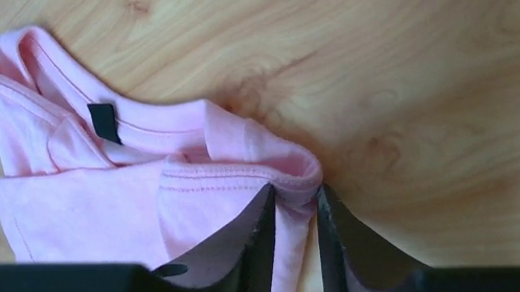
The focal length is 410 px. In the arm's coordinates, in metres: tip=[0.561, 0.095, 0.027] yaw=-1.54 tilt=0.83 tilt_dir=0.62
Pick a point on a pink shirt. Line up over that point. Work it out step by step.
Pink shirt: at (95, 199)
Where the gripper would land: (297, 198)
Offset right in the picture ~ -0.124 m
Offset up in the picture ~ -0.021 m
Picture right, in the arm's axes = (cos(yaw), sin(yaw)) = (cos(-1.54), sin(-1.54)) = (0.031, -1.000)
Picture up, in the arm's axes = (-sin(yaw), cos(yaw)) = (1.000, 0.031)
Move = offset right * picture right + offset up * picture up = -0.124 * (0.031, -1.000) + (-0.021) * (1.000, 0.031) = (-0.025, 0.123) m
Goal = tip + move = (0.561, 0.095) + (-0.025, 0.123) = (0.536, 0.218) m
Length of the move = sqrt((-0.025)**2 + 0.123**2) = 0.126 m
Lined up to begin with (within 0.02 m)? 0.126 >= 0.02, so no
